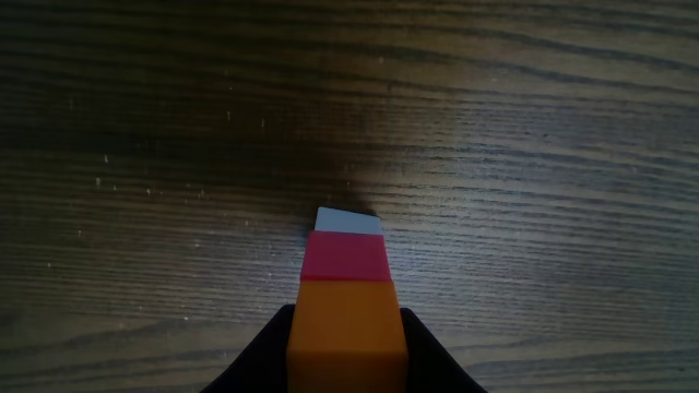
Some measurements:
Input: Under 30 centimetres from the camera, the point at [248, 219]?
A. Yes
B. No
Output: A
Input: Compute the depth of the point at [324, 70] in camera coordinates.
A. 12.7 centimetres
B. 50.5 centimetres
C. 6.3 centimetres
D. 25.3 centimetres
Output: A
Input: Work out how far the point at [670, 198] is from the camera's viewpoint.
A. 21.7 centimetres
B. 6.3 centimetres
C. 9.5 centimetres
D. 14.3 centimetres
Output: D
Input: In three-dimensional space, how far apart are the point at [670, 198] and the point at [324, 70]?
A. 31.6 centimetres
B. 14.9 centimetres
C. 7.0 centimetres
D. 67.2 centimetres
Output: B
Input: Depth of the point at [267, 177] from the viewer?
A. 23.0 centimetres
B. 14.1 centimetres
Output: B
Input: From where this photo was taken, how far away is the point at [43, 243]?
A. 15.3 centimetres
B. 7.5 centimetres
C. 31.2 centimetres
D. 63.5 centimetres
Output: A
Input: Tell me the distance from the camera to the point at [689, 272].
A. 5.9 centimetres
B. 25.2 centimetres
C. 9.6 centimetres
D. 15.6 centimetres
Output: D
